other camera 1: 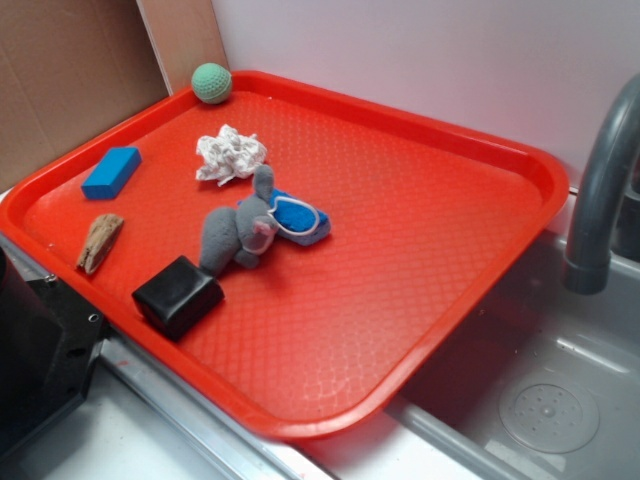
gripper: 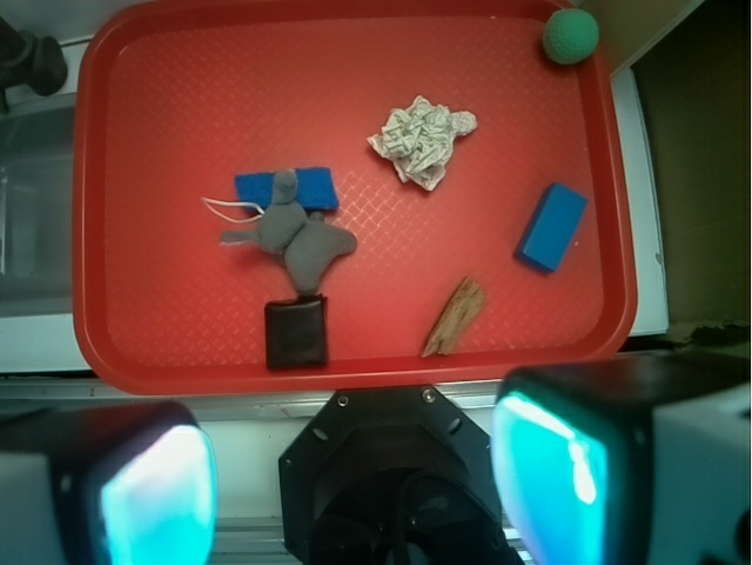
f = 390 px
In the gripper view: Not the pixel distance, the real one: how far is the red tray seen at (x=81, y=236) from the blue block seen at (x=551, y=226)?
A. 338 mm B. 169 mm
A

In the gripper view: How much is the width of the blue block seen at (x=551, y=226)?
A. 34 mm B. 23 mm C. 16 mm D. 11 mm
A

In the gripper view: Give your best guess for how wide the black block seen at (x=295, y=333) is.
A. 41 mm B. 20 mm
A

